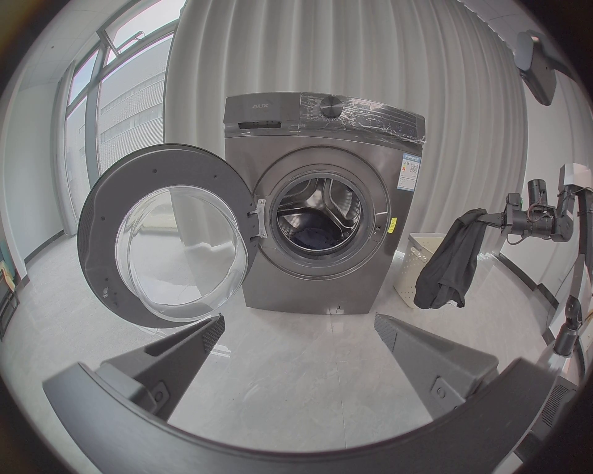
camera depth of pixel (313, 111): 34.5 centimeters.
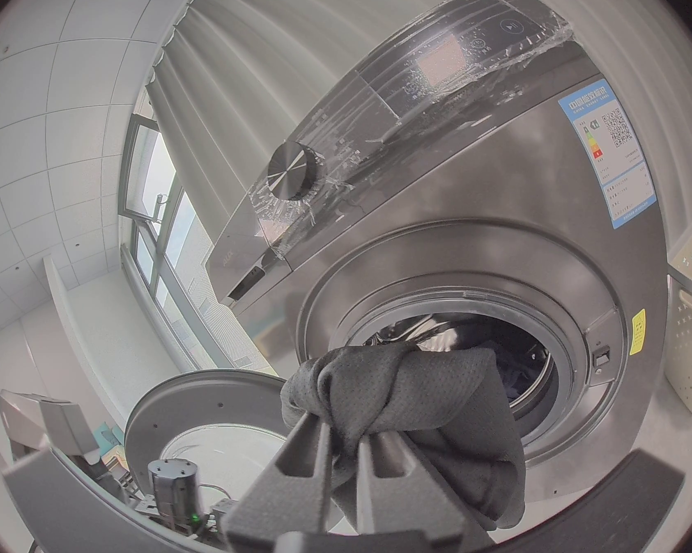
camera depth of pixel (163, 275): 220.7 centimeters.
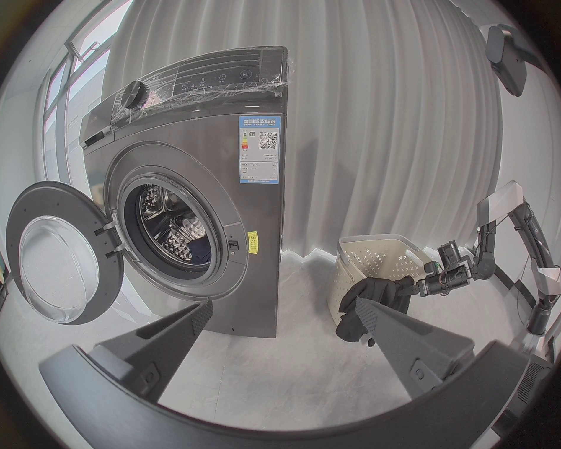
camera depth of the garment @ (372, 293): 36.0 centimeters.
